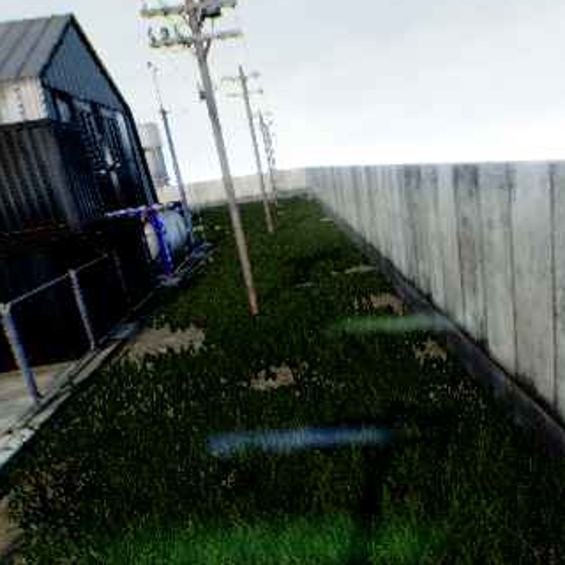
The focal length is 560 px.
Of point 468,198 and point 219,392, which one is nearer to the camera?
point 468,198

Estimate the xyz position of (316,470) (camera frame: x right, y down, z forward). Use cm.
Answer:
(45, 243, 699)

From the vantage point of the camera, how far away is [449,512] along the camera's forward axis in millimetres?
5550

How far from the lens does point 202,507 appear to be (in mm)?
6801

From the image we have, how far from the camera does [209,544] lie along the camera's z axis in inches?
249

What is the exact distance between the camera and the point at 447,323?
1094 centimetres

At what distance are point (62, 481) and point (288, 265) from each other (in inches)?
625

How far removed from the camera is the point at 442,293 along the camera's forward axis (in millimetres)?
11218

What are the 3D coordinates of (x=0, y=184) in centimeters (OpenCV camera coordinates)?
(-751, -246, 1731)

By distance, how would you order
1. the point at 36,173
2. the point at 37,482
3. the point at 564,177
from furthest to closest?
the point at 36,173 > the point at 37,482 > the point at 564,177

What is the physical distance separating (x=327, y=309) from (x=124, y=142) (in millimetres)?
49708

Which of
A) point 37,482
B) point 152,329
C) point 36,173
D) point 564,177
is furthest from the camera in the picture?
point 152,329

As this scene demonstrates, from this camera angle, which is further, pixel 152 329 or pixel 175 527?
pixel 152 329

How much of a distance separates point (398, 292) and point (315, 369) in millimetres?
5800

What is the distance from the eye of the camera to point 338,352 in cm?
1162

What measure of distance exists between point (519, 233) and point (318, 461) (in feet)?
12.8

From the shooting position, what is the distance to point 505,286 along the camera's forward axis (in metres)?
7.48

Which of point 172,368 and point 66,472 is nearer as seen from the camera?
point 66,472

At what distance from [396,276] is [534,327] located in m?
9.83

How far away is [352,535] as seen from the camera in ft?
18.7

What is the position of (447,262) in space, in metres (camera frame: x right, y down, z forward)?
(3.13, -0.35, 10.47)

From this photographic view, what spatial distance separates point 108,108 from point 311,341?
4898 cm

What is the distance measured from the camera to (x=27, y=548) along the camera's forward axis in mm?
6786
